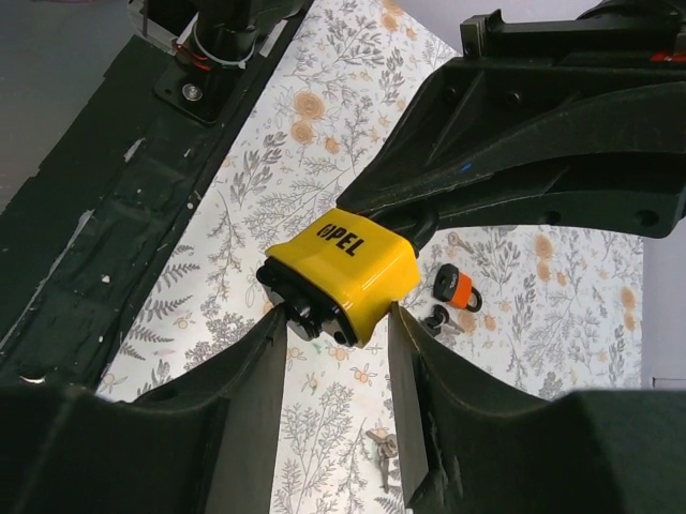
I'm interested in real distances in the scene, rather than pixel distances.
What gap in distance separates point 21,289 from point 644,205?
415mm

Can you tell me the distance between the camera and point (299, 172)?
0.48m

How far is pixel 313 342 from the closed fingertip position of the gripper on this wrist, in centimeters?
29.6

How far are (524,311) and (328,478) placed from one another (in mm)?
349

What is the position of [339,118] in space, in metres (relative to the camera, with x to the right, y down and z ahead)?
(-0.005, -0.179, 0.526)

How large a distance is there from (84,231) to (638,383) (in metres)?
0.78

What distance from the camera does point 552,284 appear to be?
623 mm

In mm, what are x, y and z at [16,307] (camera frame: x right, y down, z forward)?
(-260, 37, 331)

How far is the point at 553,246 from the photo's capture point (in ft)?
2.12

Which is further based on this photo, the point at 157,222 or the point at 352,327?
the point at 157,222

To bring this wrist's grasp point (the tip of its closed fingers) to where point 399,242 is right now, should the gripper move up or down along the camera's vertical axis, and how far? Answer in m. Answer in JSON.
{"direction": "up", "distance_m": 0.025}

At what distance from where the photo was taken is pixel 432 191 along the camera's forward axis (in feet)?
0.53

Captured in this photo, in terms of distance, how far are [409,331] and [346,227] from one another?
1.95 inches

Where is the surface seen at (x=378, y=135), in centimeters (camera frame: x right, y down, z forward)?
(4.6, -16.4, 54.8)

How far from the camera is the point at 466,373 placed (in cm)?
8.8

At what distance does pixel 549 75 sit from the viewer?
0.499 feet

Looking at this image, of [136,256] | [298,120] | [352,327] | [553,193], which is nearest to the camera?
[352,327]

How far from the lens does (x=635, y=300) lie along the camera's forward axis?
2.319 ft

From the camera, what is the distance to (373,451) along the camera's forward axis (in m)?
0.43

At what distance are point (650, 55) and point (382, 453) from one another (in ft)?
1.34

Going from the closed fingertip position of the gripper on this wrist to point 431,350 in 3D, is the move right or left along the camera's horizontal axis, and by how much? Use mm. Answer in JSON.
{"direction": "right", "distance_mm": 23}

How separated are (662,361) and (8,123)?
0.90 metres

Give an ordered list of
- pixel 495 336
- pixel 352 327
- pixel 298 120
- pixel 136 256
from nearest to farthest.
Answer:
pixel 352 327 < pixel 136 256 < pixel 298 120 < pixel 495 336

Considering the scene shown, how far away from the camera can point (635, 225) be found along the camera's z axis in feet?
0.52

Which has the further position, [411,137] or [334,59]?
[334,59]

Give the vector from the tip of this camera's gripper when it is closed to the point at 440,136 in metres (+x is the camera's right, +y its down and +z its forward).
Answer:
(0.040, -0.069, 0.019)

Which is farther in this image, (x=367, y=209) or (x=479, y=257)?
(x=479, y=257)
